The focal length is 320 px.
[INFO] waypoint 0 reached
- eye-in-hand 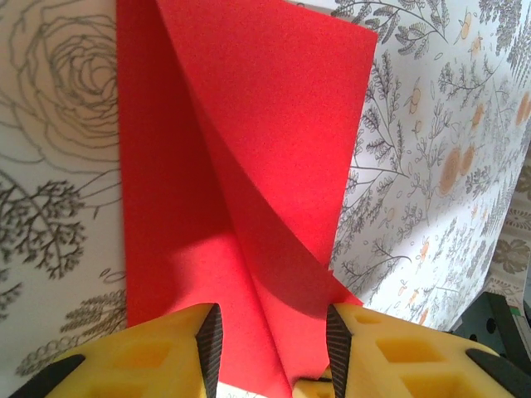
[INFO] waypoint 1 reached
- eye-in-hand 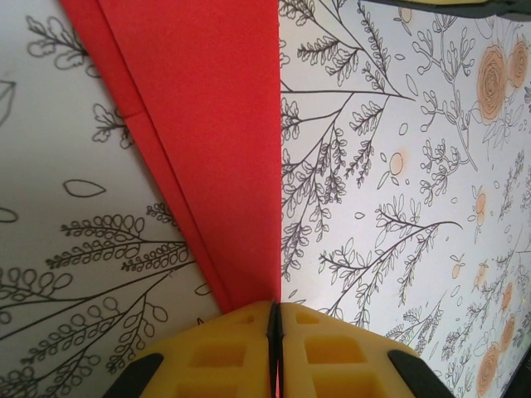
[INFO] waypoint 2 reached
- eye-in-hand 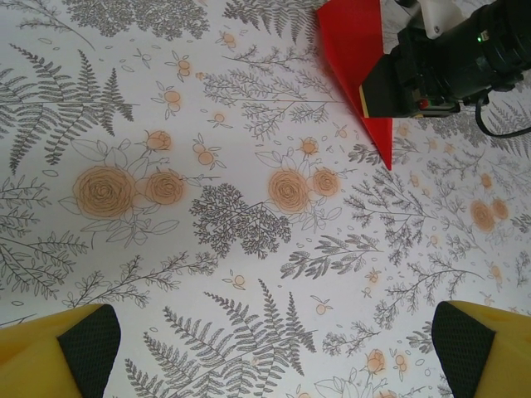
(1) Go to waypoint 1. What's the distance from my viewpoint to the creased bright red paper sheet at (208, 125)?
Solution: The depth is 73 mm.
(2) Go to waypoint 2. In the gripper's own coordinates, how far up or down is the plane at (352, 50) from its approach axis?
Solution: That's 65 mm up, gripper frame.
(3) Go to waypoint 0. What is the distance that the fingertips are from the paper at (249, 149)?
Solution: I'd put it at 52 mm.
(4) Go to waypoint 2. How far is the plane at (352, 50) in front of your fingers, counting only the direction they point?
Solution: Close to 328 mm.
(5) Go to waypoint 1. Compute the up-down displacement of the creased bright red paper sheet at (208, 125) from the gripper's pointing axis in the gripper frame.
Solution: You need 55 mm up.
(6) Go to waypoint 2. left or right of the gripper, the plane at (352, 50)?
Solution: From what I can see, right.
